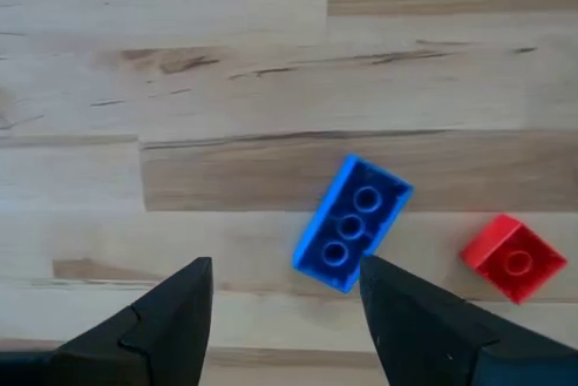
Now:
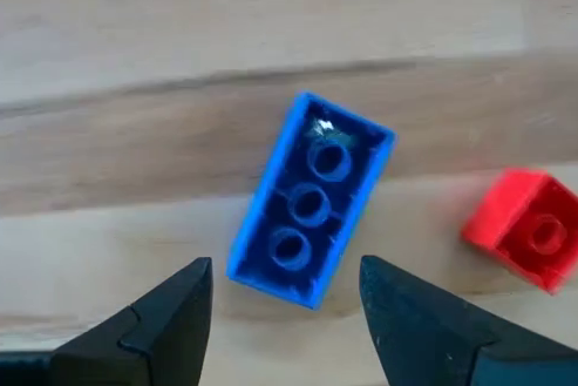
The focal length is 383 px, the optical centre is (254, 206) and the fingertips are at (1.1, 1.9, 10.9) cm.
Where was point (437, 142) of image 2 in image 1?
[450, 189]
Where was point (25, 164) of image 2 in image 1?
[168, 179]
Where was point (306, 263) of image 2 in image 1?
[345, 263]
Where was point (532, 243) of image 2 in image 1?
[507, 269]
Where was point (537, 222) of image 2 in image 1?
[512, 255]
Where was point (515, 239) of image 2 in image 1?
[493, 265]
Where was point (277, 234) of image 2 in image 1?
[327, 243]
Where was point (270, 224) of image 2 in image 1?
[323, 237]
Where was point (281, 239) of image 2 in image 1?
[330, 247]
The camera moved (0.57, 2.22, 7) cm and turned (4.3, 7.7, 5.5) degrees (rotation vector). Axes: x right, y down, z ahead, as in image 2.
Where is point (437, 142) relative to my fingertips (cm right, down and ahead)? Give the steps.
In image 1: (450, 189)
Lens distortion: small
Corrected for the turn = (450, 189) rotated by (-4.3, -7.7, -5.5) degrees = (388, 203)
Shift in y = 203 - 142 = 61 px
Pixels from centre = 203 - 206 = -3 px
Depth = (focal length * move down - pixels from centre * move ahead) / shift = (383 * 2.22 - (-3) * 7) / 61 = (850.26 - (-21)) / 61 = 871.26 / 61 = 14.3 cm
Right of the camera = (x - centre x) * depth / focal length = (437 - 254) * 14.3 / 383 = 6.8 cm
Down from the camera = (y - centre y) * depth / focal length = (142 - 206) * 14.3 / 383 = -2.4 cm
From the fingertips = (right, down, depth) - fingertips = (6.8, -2.4, 14.3) - (1.1, 1.9, 10.9) = (5.7, -4.3, 3.4) cm
If I closed now, would that point be between the fingertips? no
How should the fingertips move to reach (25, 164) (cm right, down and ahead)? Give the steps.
In image 1: (168, 179)
Lens distortion: small
Corrected for the turn = (168, 179) rotated by (-4.3, -7.7, -5.5) degrees = (111, 219)
Shift in x = 111 - 25 = 86 px
Pixels from centre = 111 - 254 = -143 px
Depth = (focal length * move right - pixels from centre * move ahead) / shift = (383 * 0.57 - (-143) * 7) / 86 = (218.31 - (-1001)) / 86 = 1219.31 / 86 = 14.2 cm
Right of the camera = (x - centre x) * depth / focal length = (25 - 254) * 14.2 / 383 = -8.5 cm
Down from the camera = (y - centre y) * depth / focal length = (164 - 206) * 14.2 / 383 = -1.6 cm
From the fingertips = (right, down, depth) - fingertips = (-8.5, -1.6, 14.2) - (1.1, 1.9, 10.9) = (-9.6, -3.5, 3.3) cm
If I closed now, would that point be between the fingertips? no
